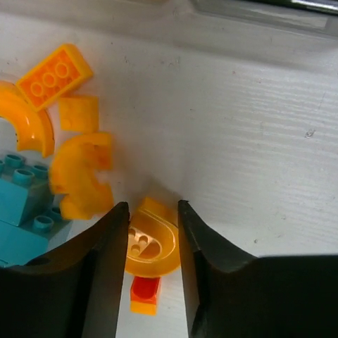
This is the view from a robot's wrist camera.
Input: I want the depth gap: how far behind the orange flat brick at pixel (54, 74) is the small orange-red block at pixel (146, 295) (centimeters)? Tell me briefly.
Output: Estimated 4.0 cm.
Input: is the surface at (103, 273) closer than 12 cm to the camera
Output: yes
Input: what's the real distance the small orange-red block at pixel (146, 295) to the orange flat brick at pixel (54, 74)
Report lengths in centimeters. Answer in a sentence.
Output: They're about 13.0 cm apart.
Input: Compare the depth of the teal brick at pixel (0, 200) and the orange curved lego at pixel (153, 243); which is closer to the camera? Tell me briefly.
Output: The teal brick.
